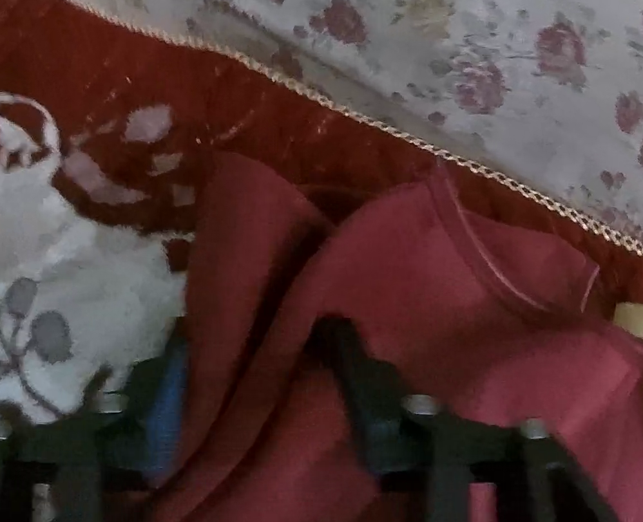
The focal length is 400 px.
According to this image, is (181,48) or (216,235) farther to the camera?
(181,48)

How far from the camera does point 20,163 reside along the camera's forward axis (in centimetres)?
21.0

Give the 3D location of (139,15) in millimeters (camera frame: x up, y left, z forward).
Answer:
(187, 133, 234)

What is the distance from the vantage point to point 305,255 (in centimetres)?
14.8

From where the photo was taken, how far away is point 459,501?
0.183 ft

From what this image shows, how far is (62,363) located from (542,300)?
21.6cm

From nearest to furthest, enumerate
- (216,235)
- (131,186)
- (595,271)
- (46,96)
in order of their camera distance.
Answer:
(216,235)
(595,271)
(131,186)
(46,96)

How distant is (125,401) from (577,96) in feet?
0.684

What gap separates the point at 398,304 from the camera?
137 mm

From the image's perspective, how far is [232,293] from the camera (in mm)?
132

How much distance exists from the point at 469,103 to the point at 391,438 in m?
0.167

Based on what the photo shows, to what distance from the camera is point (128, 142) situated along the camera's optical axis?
192 mm

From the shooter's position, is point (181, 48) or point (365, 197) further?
point (181, 48)

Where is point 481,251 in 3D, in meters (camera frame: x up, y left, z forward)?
(0.003, -0.063, 0.147)

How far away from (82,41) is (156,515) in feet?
1.047

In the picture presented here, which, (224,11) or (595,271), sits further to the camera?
(224,11)

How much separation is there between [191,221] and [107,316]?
6.2cm

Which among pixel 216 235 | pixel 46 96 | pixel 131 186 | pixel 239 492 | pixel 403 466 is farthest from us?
pixel 46 96

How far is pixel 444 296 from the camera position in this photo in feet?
0.466

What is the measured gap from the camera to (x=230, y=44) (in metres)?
0.226

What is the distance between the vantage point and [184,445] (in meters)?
0.110

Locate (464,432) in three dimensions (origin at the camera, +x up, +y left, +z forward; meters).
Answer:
(-0.036, -0.030, 0.073)

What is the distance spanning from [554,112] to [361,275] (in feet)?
0.419
